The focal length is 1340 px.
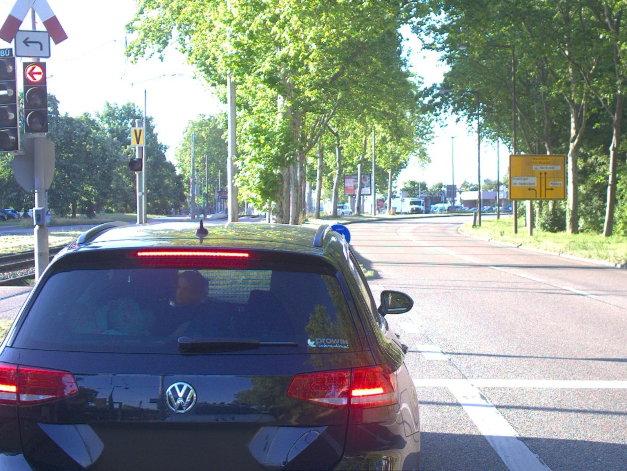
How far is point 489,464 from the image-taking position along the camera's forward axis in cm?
819

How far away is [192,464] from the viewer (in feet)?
15.7

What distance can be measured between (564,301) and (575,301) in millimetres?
196

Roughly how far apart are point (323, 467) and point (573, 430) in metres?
5.03

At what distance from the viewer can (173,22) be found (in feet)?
204

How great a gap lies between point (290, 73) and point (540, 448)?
33225 mm

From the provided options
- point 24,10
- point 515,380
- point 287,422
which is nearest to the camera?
point 287,422

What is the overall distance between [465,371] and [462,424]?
313 cm

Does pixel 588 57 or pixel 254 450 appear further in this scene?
pixel 588 57

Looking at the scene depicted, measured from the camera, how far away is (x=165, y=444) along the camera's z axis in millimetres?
4743

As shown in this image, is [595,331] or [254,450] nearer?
[254,450]

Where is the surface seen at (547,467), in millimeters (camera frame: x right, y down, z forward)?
(1419, 1393, 8149)

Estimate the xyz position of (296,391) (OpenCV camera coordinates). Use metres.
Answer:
(-0.06, 0.56, 4.84)

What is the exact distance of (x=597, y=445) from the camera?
29.1 feet

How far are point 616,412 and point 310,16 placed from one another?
2495cm

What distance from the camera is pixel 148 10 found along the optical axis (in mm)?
60761

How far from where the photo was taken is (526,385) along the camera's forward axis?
11764mm

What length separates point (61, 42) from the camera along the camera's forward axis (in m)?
15.5

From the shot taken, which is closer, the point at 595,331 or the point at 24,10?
the point at 24,10

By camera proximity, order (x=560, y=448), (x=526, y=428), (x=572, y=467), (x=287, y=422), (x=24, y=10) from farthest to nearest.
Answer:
(x=24, y=10) > (x=526, y=428) > (x=560, y=448) > (x=572, y=467) > (x=287, y=422)

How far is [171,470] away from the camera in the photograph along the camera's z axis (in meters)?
4.74

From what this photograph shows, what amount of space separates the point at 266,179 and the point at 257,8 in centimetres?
588

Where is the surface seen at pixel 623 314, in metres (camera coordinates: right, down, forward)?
(4.71, 1.18, 20.38)
